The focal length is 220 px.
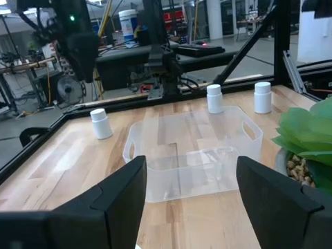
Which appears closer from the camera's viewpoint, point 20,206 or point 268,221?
point 268,221

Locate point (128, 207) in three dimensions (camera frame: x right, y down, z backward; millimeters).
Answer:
(-13, 28, -77)

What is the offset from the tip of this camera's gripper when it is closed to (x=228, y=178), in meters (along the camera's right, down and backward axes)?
(0.084, 0.064, -0.239)

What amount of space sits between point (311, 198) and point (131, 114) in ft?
2.395

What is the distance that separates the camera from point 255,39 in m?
0.778

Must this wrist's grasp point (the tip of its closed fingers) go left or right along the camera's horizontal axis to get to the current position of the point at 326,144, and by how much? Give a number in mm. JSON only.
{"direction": "right", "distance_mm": 111}

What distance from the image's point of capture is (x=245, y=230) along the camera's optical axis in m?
0.277

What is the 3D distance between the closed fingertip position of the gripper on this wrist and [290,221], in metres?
0.051

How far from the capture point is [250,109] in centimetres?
66.9

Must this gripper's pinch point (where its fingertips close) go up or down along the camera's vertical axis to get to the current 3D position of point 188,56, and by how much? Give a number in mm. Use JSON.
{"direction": "up", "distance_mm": 282}

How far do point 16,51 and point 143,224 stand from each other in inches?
177.84

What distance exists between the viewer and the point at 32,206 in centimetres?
40.4

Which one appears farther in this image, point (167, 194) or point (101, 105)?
point (101, 105)

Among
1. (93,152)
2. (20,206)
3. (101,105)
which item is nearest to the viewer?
(20,206)

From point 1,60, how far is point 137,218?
4615 millimetres

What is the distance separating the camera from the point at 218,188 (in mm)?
346

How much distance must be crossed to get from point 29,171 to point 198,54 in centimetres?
65.5

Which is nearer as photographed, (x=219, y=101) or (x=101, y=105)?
(x=219, y=101)

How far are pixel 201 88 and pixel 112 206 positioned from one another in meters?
0.800

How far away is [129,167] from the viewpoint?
91mm

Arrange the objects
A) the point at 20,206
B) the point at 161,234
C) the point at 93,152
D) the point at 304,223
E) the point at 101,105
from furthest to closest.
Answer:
1. the point at 101,105
2. the point at 93,152
3. the point at 20,206
4. the point at 161,234
5. the point at 304,223

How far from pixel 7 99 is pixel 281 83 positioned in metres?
4.430

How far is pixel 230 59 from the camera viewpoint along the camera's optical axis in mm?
855

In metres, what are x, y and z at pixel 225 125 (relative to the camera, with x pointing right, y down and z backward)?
(0.138, 0.002, -0.519)

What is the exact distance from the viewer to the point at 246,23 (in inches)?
159.41

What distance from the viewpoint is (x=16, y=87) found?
402.9 centimetres

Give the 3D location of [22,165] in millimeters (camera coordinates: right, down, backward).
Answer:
(-360, 103, -565)
